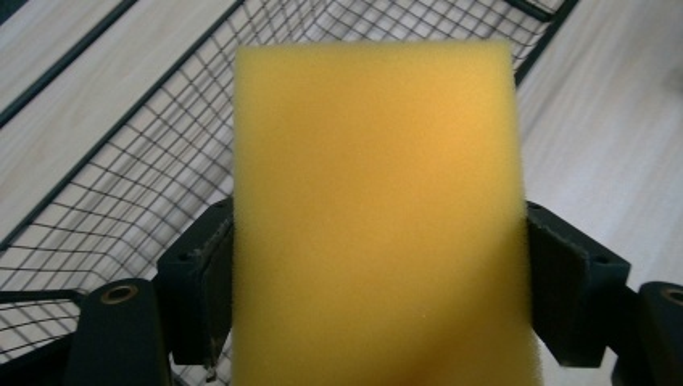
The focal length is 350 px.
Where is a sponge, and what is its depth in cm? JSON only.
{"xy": [379, 217], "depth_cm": 7.7}
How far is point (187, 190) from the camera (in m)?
0.241
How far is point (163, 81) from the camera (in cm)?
17.9
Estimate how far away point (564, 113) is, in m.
0.250
